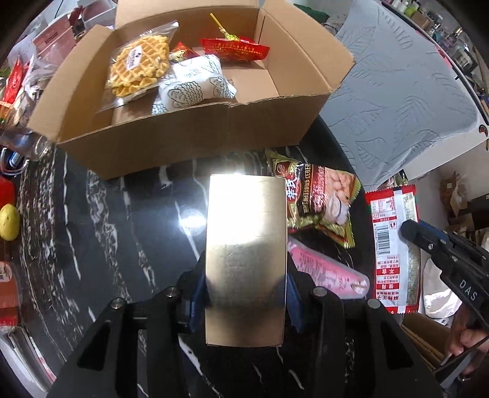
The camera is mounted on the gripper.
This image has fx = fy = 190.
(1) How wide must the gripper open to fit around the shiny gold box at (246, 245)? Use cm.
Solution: 4.3 cm.
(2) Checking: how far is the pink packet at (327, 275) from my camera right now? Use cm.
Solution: 16.7 cm.
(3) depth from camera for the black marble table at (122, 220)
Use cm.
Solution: 16.6 cm.
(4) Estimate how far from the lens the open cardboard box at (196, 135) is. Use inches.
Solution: 5.5 in.
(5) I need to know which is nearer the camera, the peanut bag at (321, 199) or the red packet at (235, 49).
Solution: The peanut bag.
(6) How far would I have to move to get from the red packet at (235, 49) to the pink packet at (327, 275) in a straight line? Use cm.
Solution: 30.5 cm.
